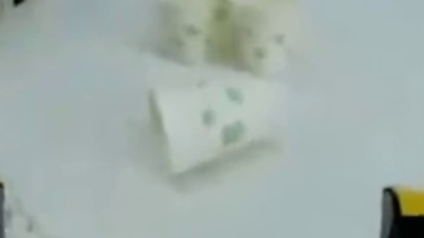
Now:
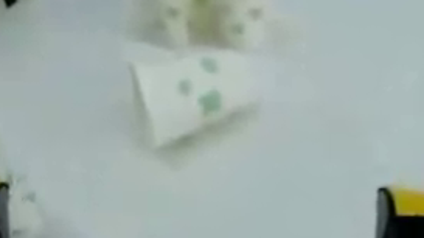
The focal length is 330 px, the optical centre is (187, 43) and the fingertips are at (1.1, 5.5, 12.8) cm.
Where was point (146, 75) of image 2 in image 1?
[168, 103]
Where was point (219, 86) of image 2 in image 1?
[243, 117]
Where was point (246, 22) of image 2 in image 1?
[268, 47]
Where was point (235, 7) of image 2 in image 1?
[257, 31]
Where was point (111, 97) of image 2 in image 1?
[122, 114]
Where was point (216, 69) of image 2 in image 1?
[241, 99]
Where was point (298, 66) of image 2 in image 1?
[319, 95]
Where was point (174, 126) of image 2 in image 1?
[193, 154]
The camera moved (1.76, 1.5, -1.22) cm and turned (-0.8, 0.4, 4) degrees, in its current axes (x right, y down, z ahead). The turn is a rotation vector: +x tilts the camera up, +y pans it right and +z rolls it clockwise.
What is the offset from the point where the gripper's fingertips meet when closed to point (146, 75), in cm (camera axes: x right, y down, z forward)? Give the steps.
Same point in image 1: (168, 103)
Lens distortion: small
With the camera's turn undone = (168, 103) rotated by (0.8, -0.4, -4) degrees = (170, 100)
Parallax in y = 100 − 75 = 25 px
Pixels from centre = 100 − 43 = 57 px
Depth = (focal length × move down − pixels from centre × move ahead) ÷ parallax = (330 × 1.5 − 57 × (-1.22)) ÷ 25 = (495 − (-69.54)) ÷ 25 = 564.54 ÷ 25 = 22.6 cm
Right of the camera = (x − centre x) × depth ÷ focal length = (146 − 187) × 22.6 ÷ 330 = -2.8 cm
Down from the camera = (y − centre y) × depth ÷ focal length = (75 − 43) × 22.6 ÷ 330 = 2.2 cm
From the fingertips = (right, down, depth) − fingertips = (-2.8, 2.2, 22.6) − (1.1, 5.5, 12.8) = (-3.9, -3.3, 9.8) cm
Between the fingers? no
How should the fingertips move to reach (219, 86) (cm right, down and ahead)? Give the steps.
Same point in image 1: (243, 117)
Lens distortion: small
With the camera's turn undone = (243, 117) rotated by (0.8, -0.4, -4) degrees = (245, 108)
Parallax in x = 245 − 219 = 26 px
Pixels from centre = 245 − 187 = 58 px
Depth = (focal length × move right − pixels from centre × move ahead) ÷ parallax = (330 × 1.76 − 58 × (-1.22)) ÷ 26 = (580.8 − (-70.76)) ÷ 26 = 651.56 ÷ 26 = 25.1 cm
Right of the camera = (x − centre x) × depth ÷ focal length = (219 − 187) × 25.1 ÷ 330 = 2.4 cm
Down from the camera = (y − centre y) × depth ÷ focal length = (86 − 43) × 25.1 ÷ 330 = 3.3 cm
From the fingertips = (right, down, depth) − fingertips = (2.4, 3.3, 25.1) − (1.1, 5.5, 12.8) = (1.3, -2.2, 12.3) cm
Between the fingers? no
